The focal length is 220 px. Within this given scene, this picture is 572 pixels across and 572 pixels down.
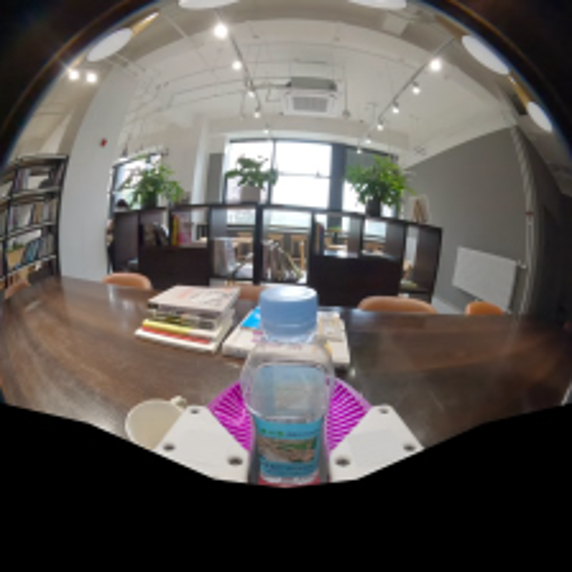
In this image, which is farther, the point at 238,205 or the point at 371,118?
the point at 371,118

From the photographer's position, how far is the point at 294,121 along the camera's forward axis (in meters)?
4.773

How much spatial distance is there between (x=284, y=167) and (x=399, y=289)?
16.870 feet

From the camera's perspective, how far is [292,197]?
5739 mm

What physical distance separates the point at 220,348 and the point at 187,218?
160.0cm

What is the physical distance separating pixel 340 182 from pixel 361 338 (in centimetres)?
594.2

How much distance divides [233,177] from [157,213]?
789 mm

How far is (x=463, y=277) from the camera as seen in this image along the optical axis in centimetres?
287.3

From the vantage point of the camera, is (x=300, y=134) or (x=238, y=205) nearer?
(x=238, y=205)

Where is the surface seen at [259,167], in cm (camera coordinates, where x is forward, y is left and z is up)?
(165.8, 22.8, 97.7)

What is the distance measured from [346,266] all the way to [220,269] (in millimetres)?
981

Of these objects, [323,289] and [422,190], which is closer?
[323,289]

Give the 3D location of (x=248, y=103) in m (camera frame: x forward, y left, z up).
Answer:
(3.985, 0.917, 4.421)

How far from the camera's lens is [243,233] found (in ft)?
17.552

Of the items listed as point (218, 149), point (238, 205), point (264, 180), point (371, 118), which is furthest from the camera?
point (218, 149)

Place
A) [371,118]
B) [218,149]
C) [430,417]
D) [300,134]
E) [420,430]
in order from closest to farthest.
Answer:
[420,430], [430,417], [371,118], [300,134], [218,149]

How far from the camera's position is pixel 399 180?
149.9cm

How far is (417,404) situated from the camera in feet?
1.072

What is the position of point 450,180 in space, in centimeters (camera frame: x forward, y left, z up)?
(310.6, -324.9, 208.6)

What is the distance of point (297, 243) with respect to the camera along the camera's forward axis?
549.0 centimetres

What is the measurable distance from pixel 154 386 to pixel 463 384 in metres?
0.670

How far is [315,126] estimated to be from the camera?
4790 mm

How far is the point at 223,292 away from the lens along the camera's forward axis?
66.9 centimetres
